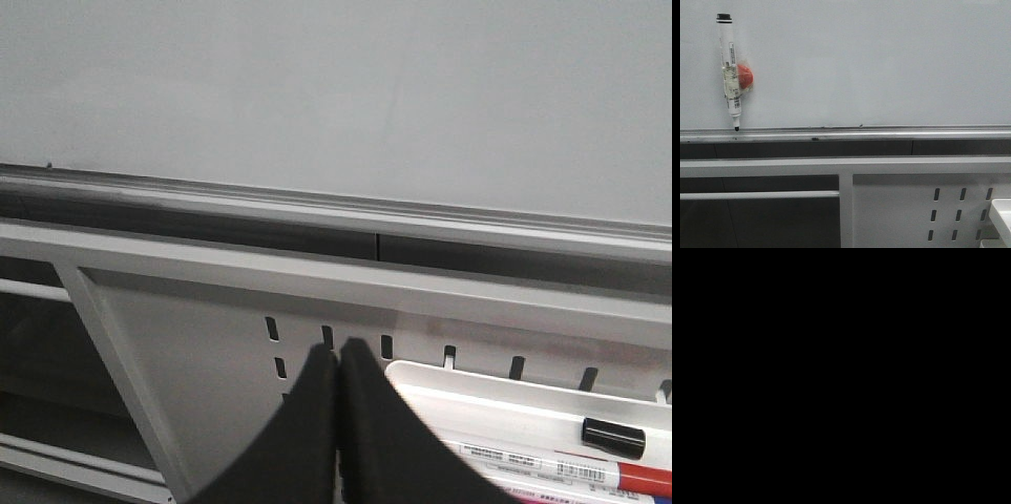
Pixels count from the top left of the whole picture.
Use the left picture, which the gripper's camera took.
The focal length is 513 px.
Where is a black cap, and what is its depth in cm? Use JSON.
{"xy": [614, 437], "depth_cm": 30.1}
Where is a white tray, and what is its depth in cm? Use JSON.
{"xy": [526, 422], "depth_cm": 32.0}
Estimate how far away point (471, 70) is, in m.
0.21
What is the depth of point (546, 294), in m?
0.27
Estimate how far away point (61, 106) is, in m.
0.27
